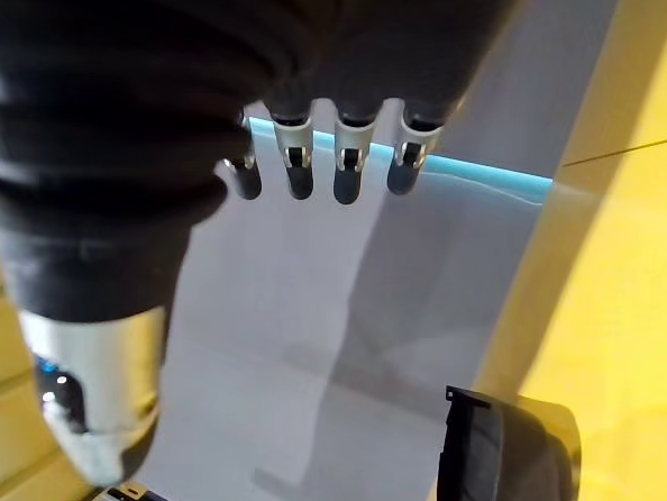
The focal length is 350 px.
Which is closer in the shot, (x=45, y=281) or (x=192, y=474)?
(x=45, y=281)

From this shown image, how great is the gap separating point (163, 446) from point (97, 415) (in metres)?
1.109

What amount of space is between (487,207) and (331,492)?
72.1 centimetres

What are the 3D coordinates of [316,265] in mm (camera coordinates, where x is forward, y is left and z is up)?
(768, 38, -33)

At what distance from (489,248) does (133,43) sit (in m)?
0.703

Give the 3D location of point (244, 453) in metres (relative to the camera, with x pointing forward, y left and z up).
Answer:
(0.872, 0.228, -0.517)

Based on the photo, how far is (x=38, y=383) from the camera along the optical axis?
0.061 m

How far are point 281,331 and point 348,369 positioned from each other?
0.571 ft

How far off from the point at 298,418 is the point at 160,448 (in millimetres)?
452

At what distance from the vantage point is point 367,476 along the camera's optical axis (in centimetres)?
78.8

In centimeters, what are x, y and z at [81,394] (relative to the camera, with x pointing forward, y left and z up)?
(6.1, 4.6, -2.6)

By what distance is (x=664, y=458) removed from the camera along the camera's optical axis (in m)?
0.194

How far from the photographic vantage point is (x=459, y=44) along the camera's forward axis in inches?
2.91

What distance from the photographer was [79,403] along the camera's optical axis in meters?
0.061

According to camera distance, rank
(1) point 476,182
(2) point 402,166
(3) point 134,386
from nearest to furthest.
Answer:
(3) point 134,386 < (2) point 402,166 < (1) point 476,182

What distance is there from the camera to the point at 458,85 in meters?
0.096

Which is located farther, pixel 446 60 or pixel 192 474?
pixel 192 474

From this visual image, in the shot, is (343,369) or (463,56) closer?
(463,56)

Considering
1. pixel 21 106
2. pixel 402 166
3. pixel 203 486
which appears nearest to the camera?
pixel 21 106

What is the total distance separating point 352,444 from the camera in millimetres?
790

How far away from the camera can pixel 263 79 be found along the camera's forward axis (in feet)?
0.187

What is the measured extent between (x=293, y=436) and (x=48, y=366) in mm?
881

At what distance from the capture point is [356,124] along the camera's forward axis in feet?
0.454
